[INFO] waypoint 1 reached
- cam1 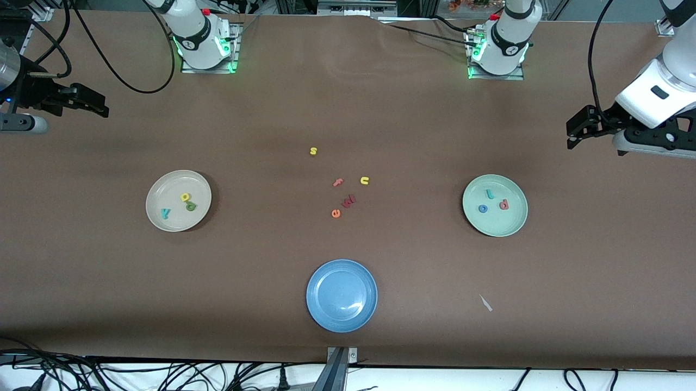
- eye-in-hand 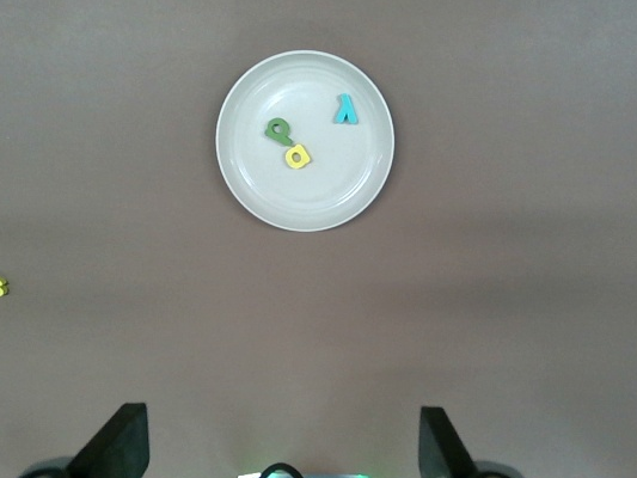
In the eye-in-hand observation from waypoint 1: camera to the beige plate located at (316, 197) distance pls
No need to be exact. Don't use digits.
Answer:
fifty-five centimetres
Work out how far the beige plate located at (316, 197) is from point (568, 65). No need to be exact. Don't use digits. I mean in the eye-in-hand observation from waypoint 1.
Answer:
thirty-two centimetres
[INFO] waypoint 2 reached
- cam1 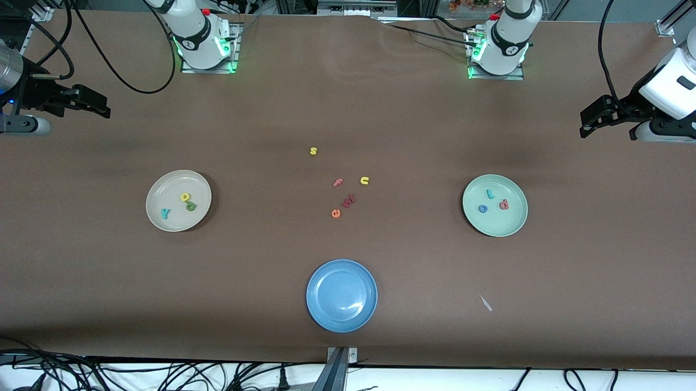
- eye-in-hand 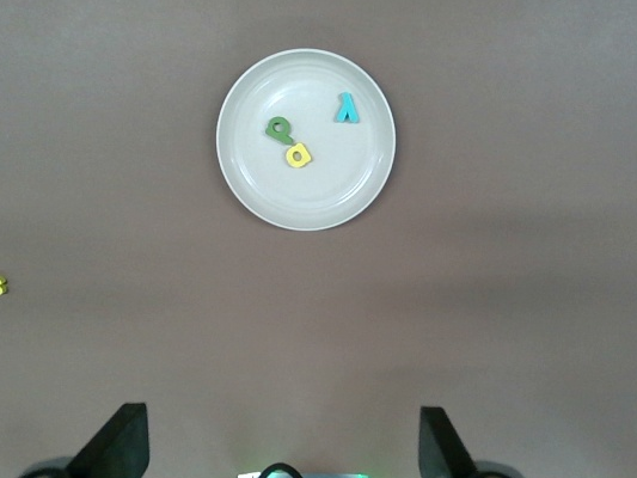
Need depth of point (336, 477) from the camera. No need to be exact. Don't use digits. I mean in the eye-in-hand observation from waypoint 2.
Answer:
sixty-seven centimetres
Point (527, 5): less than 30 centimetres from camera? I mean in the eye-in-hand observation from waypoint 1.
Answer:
no
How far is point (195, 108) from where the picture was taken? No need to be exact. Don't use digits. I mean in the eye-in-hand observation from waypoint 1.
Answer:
fifty-three centimetres
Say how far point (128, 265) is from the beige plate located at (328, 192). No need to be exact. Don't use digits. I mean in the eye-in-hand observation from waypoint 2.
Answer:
twenty-seven centimetres
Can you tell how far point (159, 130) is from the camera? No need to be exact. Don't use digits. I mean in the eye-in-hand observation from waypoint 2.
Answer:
fifty-three centimetres
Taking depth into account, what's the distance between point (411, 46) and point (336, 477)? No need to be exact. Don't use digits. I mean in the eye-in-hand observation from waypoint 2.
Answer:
fifty-nine centimetres
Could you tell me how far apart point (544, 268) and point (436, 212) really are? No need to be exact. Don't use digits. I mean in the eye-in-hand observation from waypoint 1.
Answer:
sixteen centimetres
